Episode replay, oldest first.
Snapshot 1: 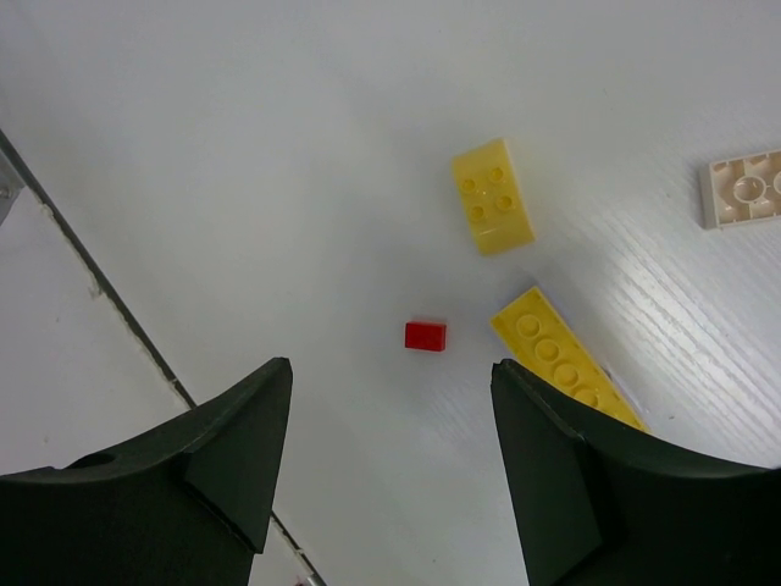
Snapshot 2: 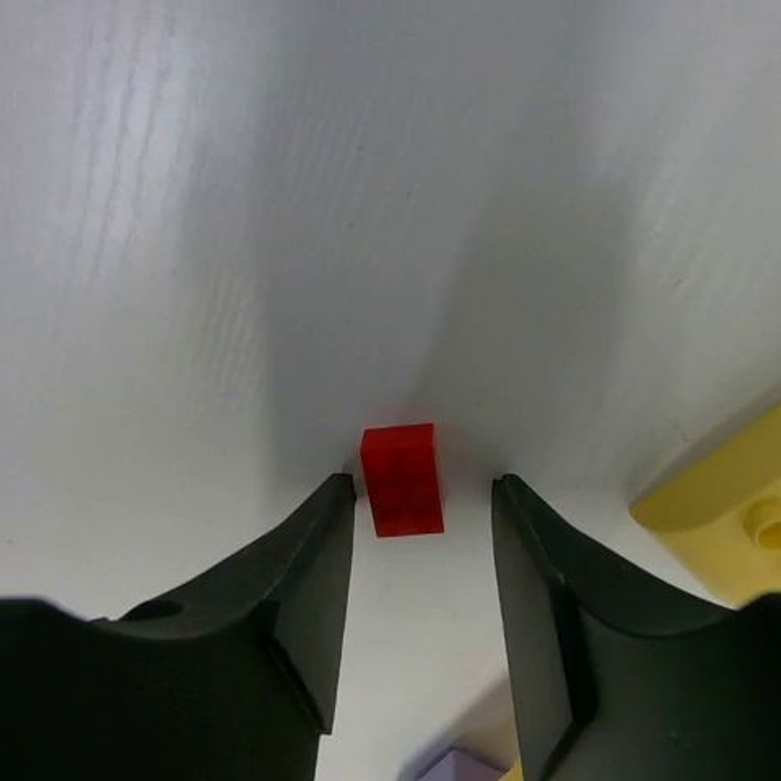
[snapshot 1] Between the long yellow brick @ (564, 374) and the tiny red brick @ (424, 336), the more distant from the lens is the tiny red brick.
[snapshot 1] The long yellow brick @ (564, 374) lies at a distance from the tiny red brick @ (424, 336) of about 9 centimetres.
